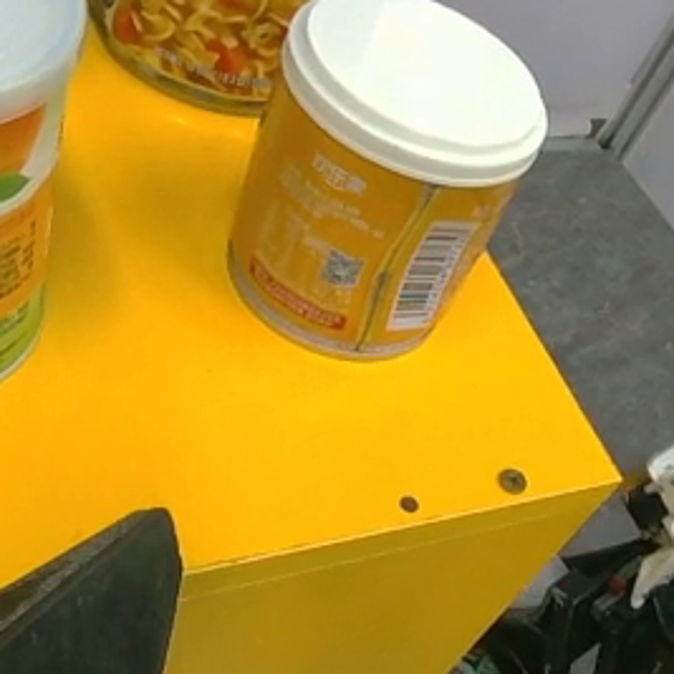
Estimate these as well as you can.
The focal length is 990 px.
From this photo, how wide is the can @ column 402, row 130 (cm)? I'd say 6.2 centimetres.
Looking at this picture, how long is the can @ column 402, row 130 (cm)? That's around 9.3 centimetres.
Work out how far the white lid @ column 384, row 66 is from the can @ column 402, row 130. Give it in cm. Best guess: 2.1 centimetres.
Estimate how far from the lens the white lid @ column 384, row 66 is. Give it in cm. I'd estimate 22.8 centimetres.
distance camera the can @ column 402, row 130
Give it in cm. 21.7 centimetres from the camera.
